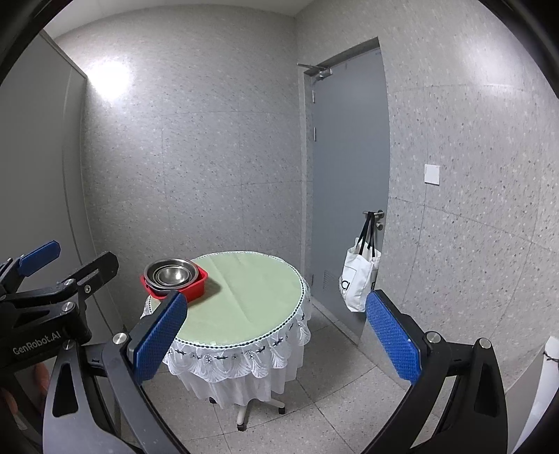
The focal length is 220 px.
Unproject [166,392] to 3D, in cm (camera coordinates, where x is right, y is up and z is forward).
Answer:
(-70.7, -105.9, 100.5)

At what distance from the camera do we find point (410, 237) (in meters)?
0.91

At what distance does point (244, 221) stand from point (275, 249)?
1.247ft

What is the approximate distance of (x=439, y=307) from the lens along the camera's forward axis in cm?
75.4

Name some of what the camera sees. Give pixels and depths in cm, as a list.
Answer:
- steel bowls (169,275): 71.3 cm
- red tub (196,288): 68.7 cm
- table (252,307): 67.3 cm

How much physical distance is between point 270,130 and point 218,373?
5.012 ft

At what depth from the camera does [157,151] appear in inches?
49.14

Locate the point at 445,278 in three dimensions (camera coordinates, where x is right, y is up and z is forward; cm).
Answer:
(76.8, -20.8, 72.4)

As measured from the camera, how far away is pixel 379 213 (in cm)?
111.3

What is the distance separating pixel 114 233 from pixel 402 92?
1.99 metres

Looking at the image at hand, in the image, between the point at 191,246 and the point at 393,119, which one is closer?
the point at 393,119

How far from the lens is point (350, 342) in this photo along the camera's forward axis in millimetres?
1489

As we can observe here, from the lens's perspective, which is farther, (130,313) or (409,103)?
(130,313)

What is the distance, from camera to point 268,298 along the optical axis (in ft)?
2.38

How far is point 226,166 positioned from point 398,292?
1376mm

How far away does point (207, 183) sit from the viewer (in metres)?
1.46

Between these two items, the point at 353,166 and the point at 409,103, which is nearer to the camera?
the point at 409,103

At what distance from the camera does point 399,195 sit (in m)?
0.93
